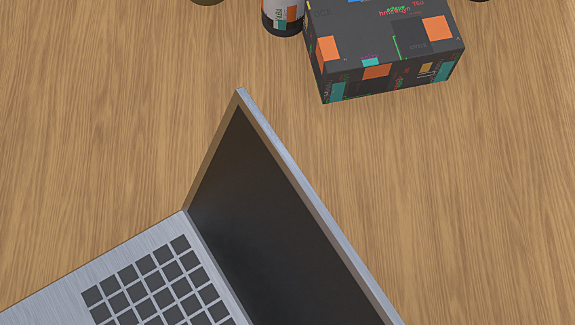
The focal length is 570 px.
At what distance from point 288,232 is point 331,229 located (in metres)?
0.052

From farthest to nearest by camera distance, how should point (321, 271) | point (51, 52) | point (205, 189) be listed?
point (51, 52)
point (205, 189)
point (321, 271)

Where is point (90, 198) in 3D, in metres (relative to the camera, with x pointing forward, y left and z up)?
(0.596, 0.205, -0.037)

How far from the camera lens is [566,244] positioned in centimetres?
58.8

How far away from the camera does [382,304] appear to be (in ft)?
1.239

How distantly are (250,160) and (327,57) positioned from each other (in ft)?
0.614

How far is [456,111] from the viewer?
2.110 ft

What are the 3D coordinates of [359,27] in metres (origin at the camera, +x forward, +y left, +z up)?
(0.602, -0.075, 0.142)

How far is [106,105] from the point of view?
637 millimetres

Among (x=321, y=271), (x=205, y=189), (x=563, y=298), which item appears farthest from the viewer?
(x=563, y=298)

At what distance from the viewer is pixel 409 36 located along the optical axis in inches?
23.57

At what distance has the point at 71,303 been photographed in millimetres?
544

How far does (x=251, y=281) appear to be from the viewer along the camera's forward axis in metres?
0.509

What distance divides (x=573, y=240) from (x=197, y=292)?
0.385 metres

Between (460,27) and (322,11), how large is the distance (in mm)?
186

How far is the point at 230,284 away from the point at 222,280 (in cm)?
1.5

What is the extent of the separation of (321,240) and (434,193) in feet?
0.784

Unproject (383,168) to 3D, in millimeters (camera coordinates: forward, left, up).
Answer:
(615, -103, -6)

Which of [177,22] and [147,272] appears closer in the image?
[147,272]

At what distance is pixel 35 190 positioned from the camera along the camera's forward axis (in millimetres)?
598

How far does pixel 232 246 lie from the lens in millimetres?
518

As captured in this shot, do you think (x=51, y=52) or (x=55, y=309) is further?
(x=51, y=52)

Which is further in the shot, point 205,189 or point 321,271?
point 205,189
